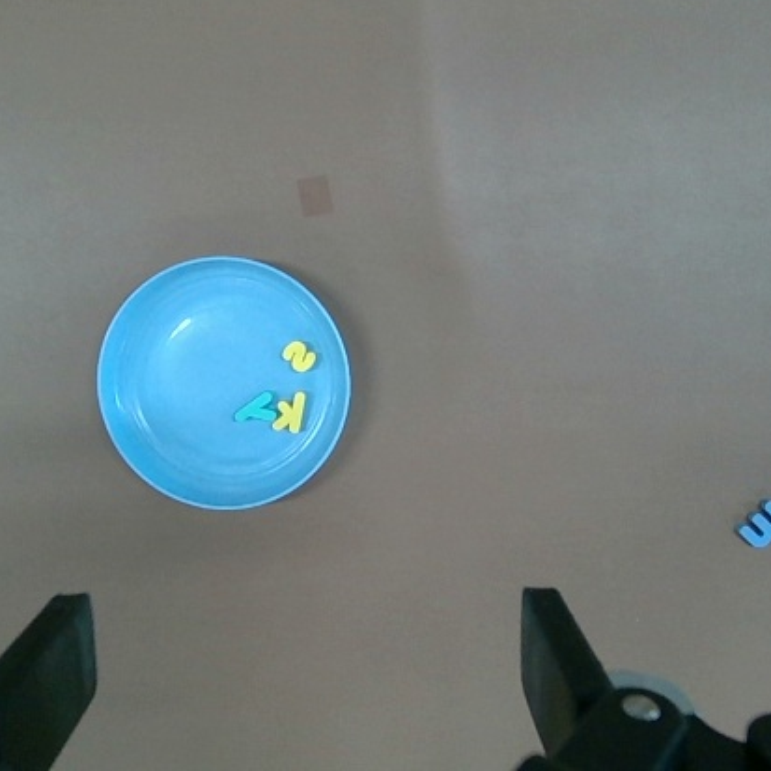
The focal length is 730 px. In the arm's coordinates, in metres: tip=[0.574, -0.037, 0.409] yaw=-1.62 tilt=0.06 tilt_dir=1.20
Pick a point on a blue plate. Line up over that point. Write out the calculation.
Blue plate: at (172, 417)
Where the gripper would land: (372, 372)
Error right in the picture ≈ -0.162 m
Error up in the picture ≈ -0.034 m
Picture right, in the arm's axes = (cos(yaw), sin(yaw)) = (cos(-1.62), sin(-1.62)) = (-0.049, -0.999)
Picture up, in the arm's axes = (-sin(yaw), cos(yaw)) = (0.999, -0.049)
Move = error right × picture right + error up × picture up = -0.162 × (-0.049, -0.999) + (-0.034) × (0.999, -0.049) = (-0.026, 0.164) m
Target = tip + move = (0.574, -0.037) + (-0.026, 0.164) = (0.548, 0.127) m
Distance to move = √((-0.026)² + 0.164²) = 0.166 m
Already lined up (within 0.02 m)? 0.166 ≥ 0.02, so no
